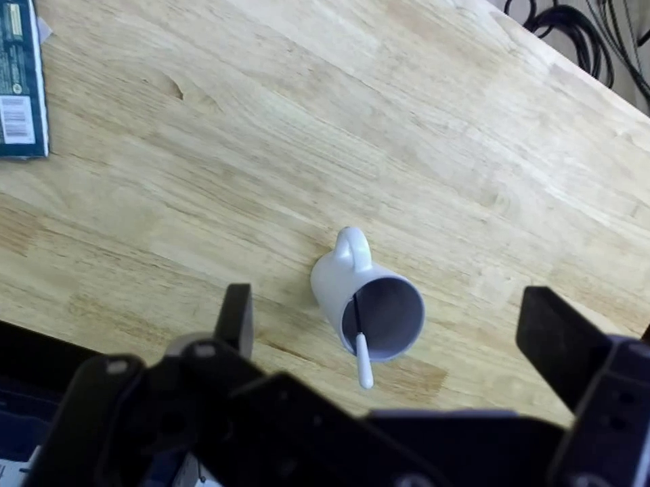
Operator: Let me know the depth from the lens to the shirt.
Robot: Not in the image
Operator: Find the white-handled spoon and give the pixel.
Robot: (365, 362)
